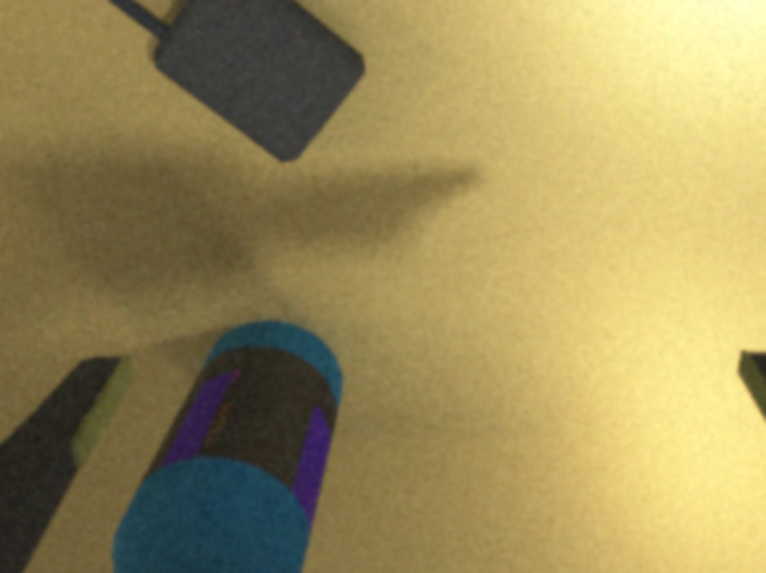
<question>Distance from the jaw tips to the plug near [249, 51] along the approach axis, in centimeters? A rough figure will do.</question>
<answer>9</answer>
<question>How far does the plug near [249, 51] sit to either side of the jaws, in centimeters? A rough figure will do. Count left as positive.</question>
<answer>5</answer>
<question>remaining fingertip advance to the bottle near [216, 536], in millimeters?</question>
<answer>22</answer>
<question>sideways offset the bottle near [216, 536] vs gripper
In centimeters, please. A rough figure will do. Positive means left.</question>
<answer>5</answer>
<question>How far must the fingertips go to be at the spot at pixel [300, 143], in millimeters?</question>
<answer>99</answer>
